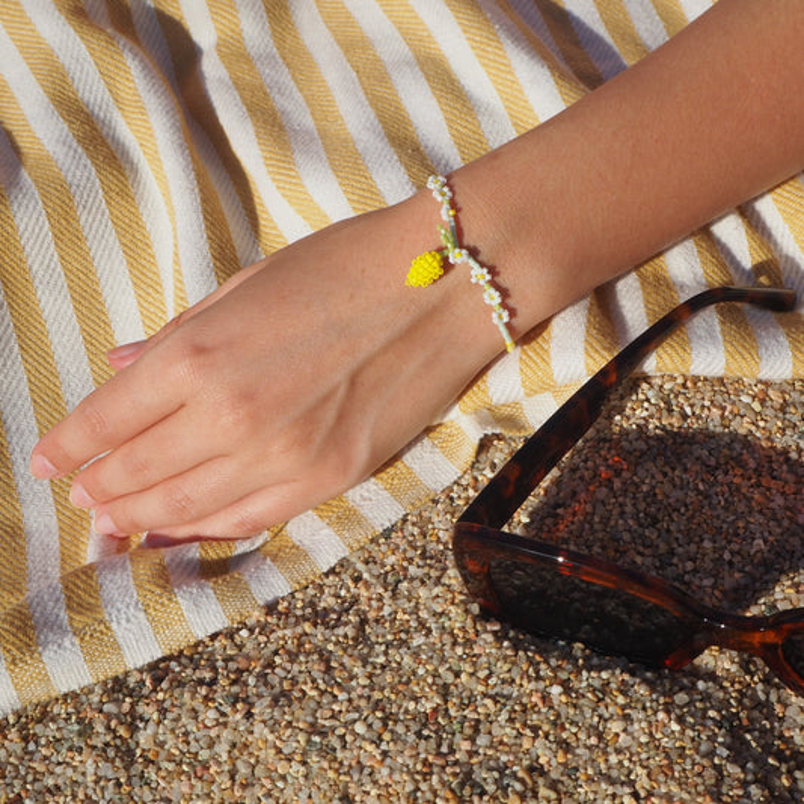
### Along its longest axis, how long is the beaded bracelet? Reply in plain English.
Along its longest axis, the beaded bracelet measures 5.4 cm.

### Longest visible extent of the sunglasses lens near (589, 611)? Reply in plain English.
The real-world length of the sunglasses lens near (589, 611) comes to approximately 5.4 cm.

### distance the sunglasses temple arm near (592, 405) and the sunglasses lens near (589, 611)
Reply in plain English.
A string stretched from the sunglasses temple arm near (592, 405) to the sunglasses lens near (589, 611) would measure 6.1 cm.

